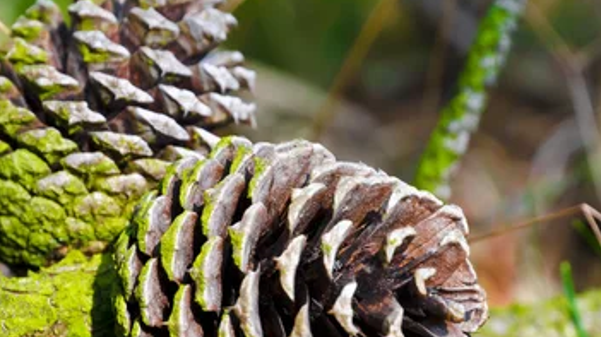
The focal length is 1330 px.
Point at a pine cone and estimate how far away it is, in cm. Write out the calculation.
Location: (291, 293)
Opposite edges: (117, 296), (483, 293)
Size in the image = sqrt((483 - 117)^2 + (296 - 293)^2) = 366 px
Actual size ≈ 6.1 cm
Distance = focal length * actual size / size in the image = 1330 * 6.1 / 366 = 22.2 cm
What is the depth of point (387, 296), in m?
0.221
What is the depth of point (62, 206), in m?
0.247
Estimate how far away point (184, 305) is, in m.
0.222
